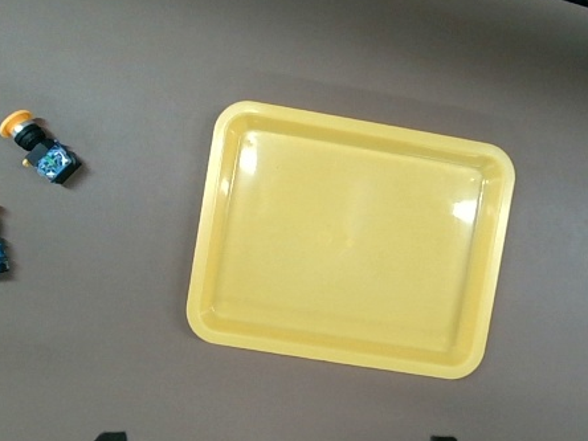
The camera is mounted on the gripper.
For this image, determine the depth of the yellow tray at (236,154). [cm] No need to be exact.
It's 59 centimeters away.
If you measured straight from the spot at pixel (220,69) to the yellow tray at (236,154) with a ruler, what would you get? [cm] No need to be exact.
It comes to 10 centimeters.
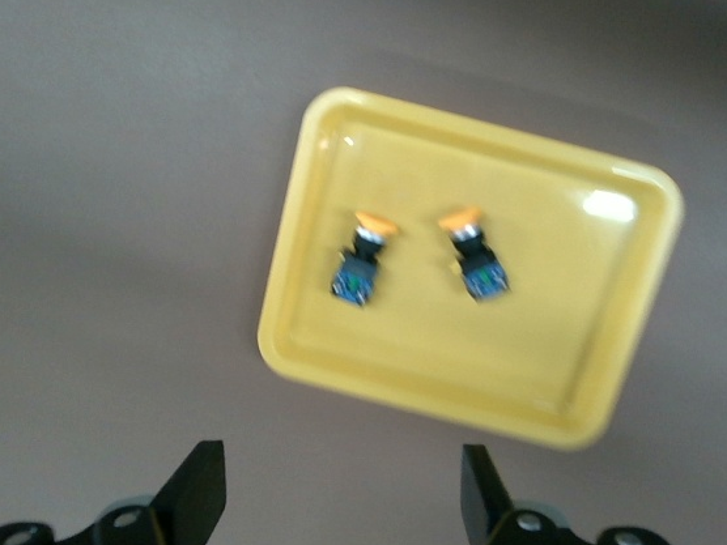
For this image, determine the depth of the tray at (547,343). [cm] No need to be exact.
It's 48 centimeters away.
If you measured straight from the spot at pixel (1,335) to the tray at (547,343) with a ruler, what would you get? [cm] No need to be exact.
It comes to 55 centimeters.
